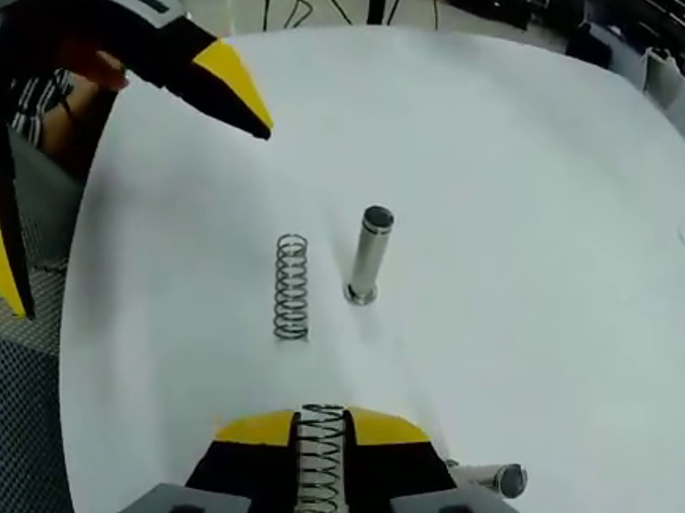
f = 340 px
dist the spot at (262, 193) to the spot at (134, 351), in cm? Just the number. 12.2
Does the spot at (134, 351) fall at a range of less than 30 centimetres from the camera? Yes
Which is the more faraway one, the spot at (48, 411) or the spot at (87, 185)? spot at (87, 185)
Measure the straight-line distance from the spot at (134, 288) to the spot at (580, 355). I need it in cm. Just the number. 26.3
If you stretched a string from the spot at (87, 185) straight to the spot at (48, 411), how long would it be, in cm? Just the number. 17.2
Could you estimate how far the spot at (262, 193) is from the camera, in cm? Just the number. 20.5
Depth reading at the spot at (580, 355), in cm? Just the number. 15.8
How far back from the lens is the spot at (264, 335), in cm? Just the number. 15.4
